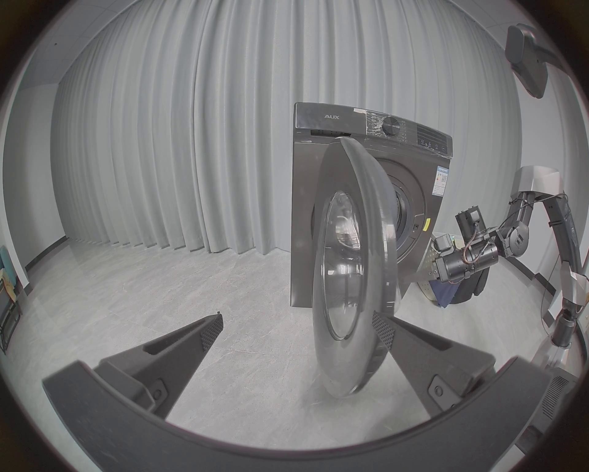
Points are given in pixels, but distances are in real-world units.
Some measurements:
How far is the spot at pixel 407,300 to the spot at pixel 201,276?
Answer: Around 127.4 centimetres, point to point.
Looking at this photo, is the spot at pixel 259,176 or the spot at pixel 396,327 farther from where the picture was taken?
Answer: The farther one is the spot at pixel 259,176.
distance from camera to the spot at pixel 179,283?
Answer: I'd estimate 84.8 centimetres.
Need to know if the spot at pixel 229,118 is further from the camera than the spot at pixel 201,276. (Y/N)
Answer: N.
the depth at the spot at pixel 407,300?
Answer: 77.0 centimetres or so.
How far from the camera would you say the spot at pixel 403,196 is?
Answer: I'd say 48.7 centimetres.
